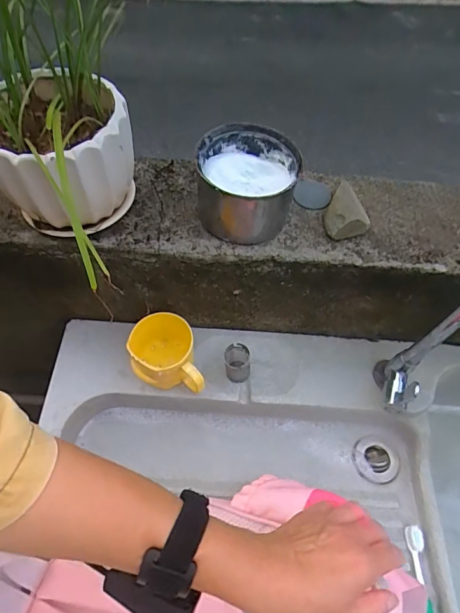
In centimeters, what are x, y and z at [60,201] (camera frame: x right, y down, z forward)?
(-15.3, -9.4, 37.2)

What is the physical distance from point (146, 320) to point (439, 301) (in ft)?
1.118

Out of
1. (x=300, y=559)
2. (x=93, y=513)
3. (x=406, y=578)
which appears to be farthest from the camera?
(x=406, y=578)

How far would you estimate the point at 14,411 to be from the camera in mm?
260

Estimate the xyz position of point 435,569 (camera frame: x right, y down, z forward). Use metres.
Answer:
(0.229, 0.294, 0.460)

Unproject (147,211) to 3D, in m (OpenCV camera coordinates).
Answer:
(-0.088, -0.102, 0.443)

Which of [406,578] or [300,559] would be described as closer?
[300,559]

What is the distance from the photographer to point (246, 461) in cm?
53.7

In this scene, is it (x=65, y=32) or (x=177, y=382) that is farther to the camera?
(x=177, y=382)

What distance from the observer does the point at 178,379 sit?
0.488 meters

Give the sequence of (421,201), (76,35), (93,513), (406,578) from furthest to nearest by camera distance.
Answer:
(421,201) > (406,578) > (76,35) > (93,513)

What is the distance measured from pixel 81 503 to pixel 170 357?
0.875 feet

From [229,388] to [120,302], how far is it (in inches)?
6.75

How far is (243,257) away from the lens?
0.429m

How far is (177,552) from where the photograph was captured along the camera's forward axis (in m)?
0.271

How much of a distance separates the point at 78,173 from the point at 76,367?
25.9 cm

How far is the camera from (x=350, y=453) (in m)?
0.539

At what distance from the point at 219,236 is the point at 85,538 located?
293 mm

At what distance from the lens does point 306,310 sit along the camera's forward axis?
50.9 centimetres

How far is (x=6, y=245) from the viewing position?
1.403ft

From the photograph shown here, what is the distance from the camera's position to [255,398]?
50.9cm

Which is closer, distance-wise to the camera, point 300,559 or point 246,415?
point 300,559

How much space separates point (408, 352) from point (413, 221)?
0.485 feet
